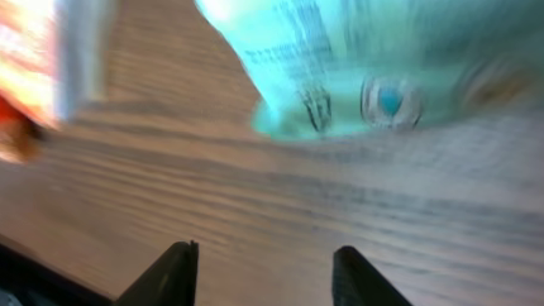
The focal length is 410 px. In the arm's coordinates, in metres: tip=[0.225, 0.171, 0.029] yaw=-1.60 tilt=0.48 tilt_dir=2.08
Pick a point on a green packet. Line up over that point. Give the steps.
Green packet: pixel (418, 6)
Where the gripper would land: (321, 156)
Gap right in the image: about 0.017 m
Gap up in the image: about 0.051 m
Image right, in the arm's axes = (cos(yaw), sin(yaw)) = (cos(-1.60), sin(-1.60)) = (-0.029, -1.000)
Image up, in the arm's axes = (-sin(yaw), cos(yaw)) = (1.000, -0.029)
Move = gap right * image right + gap up * image up = 0.017 * (-0.029, -1.000) + 0.051 * (1.000, -0.029) = (0.051, -0.018) m
Target = tip + move = (0.225, 0.171) + (0.051, -0.018) = (0.276, 0.153) m
Length of the move = sqrt(0.051^2 + (-0.018)^2) = 0.054 m
Lined up already (within 0.02 m)? 0.054 >= 0.02, so no
